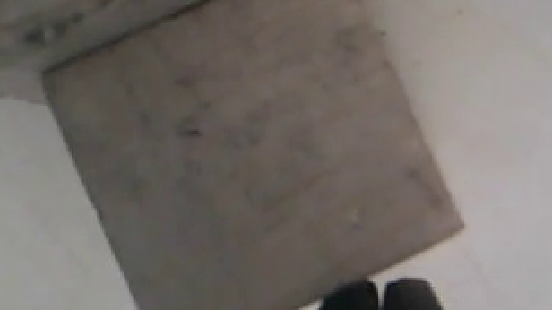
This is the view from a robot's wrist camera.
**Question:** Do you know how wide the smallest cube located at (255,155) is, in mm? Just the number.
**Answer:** 37

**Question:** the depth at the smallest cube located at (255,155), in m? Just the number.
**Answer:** 0.100

